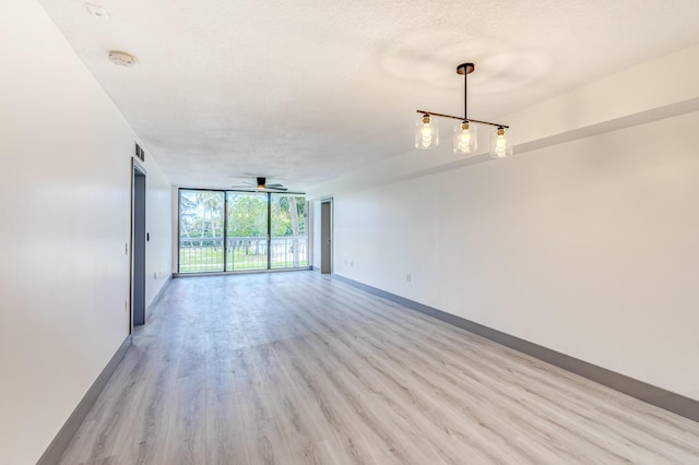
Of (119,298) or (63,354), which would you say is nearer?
(63,354)

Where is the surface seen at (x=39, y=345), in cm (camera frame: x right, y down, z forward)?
(-154, 56, 164)

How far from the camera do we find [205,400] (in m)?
2.50

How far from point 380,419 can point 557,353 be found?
6.43ft

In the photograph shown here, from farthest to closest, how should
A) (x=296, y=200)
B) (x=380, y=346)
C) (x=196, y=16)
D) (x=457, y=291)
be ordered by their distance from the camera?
1. (x=296, y=200)
2. (x=457, y=291)
3. (x=380, y=346)
4. (x=196, y=16)

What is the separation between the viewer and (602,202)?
110 inches

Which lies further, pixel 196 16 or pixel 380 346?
pixel 380 346

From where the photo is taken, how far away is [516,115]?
124 inches

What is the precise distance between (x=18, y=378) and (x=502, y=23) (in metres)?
2.92

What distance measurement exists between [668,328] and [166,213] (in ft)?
25.5

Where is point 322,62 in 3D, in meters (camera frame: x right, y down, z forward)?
(-0.18, -1.16, 2.24)

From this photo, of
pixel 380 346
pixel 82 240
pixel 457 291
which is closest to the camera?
pixel 82 240

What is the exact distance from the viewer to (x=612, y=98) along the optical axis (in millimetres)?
2416

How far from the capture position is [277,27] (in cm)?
185

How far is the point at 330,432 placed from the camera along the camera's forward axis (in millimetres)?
2105

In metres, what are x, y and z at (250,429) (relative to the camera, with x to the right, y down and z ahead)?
(-0.64, 1.28, 2.14)

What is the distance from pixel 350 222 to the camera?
7.43 m

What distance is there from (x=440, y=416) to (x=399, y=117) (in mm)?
2653

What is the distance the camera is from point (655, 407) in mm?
2400

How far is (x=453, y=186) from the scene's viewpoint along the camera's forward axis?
14.4 feet

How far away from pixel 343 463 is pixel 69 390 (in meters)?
1.72

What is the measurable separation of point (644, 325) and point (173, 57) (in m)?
3.92

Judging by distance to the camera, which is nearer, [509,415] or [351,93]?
[509,415]
